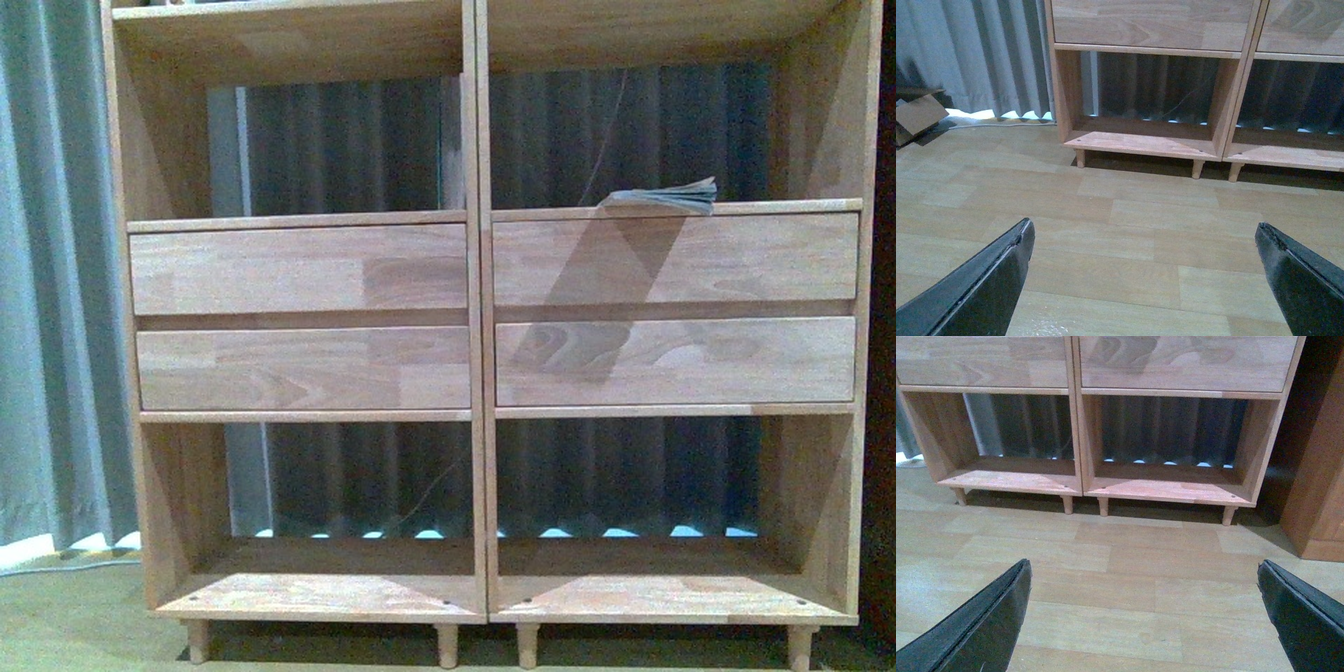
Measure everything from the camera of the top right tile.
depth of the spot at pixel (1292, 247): 8.5 centimetres.
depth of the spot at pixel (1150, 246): 79.7 centimetres.
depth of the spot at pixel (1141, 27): 77.2 centimetres.
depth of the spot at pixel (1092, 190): 101.0 centimetres.
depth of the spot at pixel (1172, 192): 100.2 centimetres.
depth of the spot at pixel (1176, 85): 115.2 centimetres.
